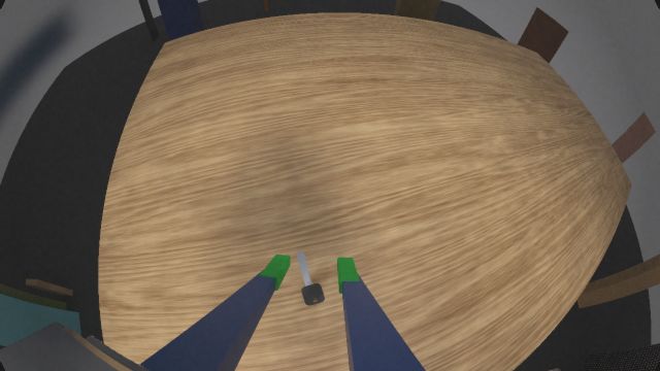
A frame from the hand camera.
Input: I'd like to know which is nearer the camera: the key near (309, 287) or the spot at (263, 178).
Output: That's the key near (309, 287).
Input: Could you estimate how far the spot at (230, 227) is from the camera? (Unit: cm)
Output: Close to 22.1 cm.
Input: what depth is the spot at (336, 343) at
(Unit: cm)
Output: Approximately 17.5 cm.
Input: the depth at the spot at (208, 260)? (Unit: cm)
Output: Roughly 20.2 cm from the viewpoint.
